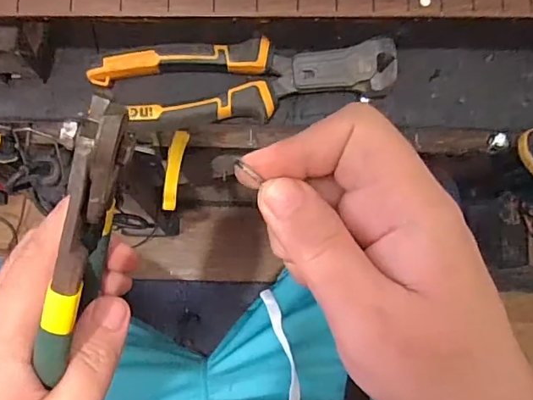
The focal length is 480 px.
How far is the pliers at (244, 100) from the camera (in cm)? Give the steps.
Edges: (91, 100), (398, 69)
True size across the line of sight ≈ 21.1 cm
Size in pixels = √((398 - 91)² + (100 - 69)²) = 309 px
Depth = focal length × true size / size in pixels = 480 × 21.1 / 309 = 32.8 cm
